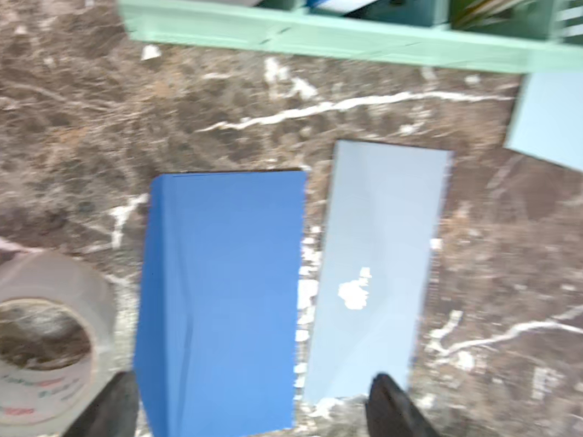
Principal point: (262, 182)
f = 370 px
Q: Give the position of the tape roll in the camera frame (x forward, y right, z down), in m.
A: [0.261, -0.163, 0.108]
